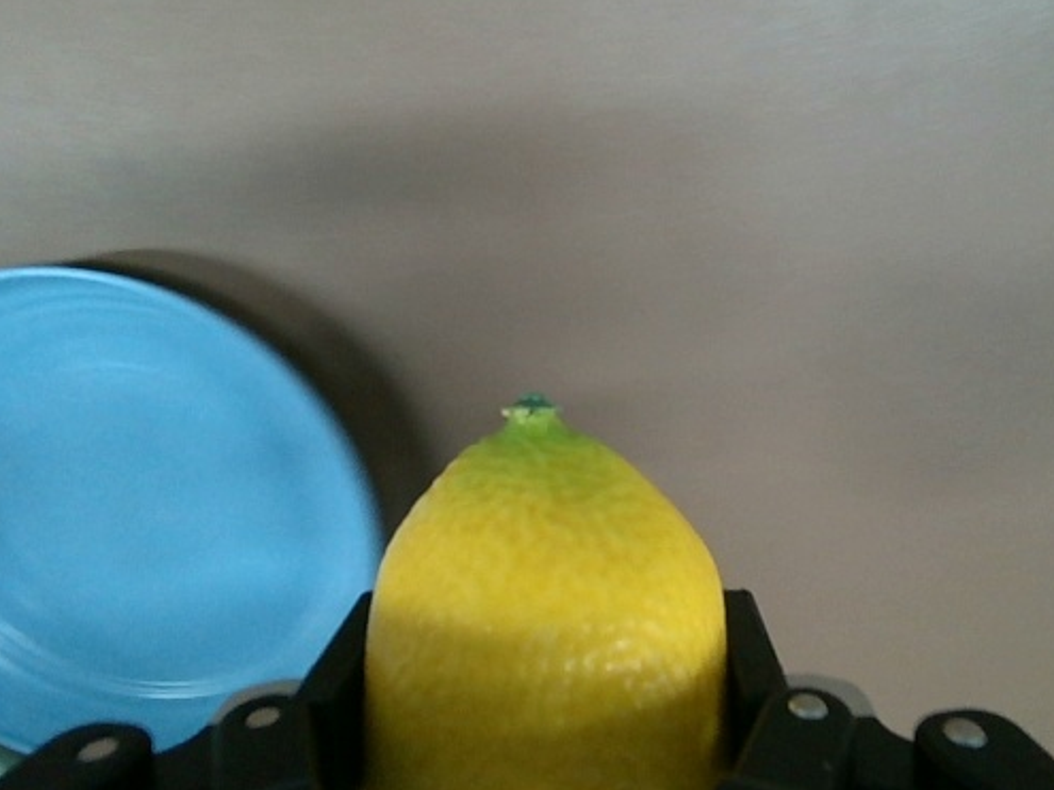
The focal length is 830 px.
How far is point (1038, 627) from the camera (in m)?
0.318
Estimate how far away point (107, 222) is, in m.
0.282
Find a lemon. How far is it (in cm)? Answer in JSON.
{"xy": [548, 637], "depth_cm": 11.6}
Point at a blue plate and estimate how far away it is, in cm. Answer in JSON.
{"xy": [154, 520], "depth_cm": 30.3}
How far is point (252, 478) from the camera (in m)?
0.296
